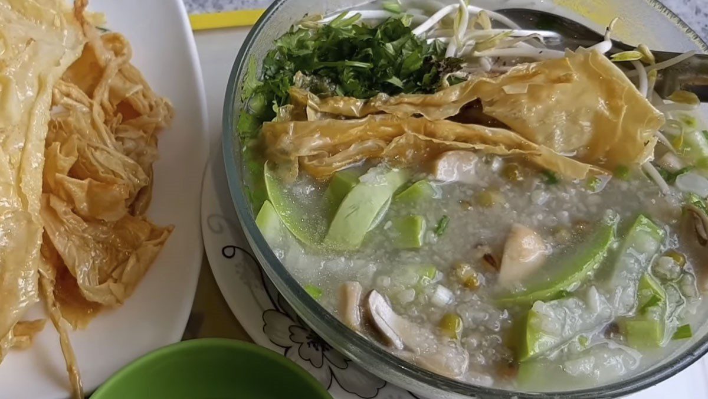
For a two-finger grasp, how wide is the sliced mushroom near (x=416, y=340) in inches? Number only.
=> 0.4
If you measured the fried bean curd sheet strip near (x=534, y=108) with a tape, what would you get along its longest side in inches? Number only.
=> 5.1
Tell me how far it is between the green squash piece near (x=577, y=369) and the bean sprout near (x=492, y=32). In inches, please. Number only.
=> 5.4
